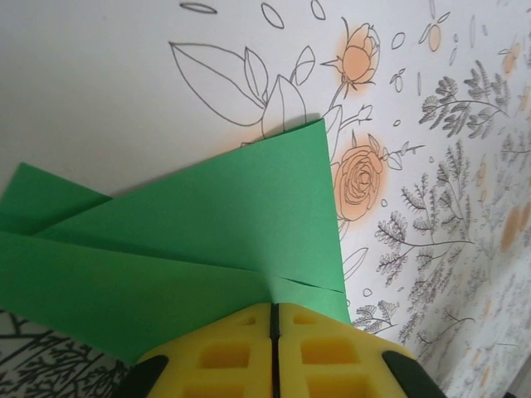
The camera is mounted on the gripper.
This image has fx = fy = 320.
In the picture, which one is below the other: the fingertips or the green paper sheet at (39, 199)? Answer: the fingertips
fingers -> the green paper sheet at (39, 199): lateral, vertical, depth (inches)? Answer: 2 in left; 2 in up; 1 in back
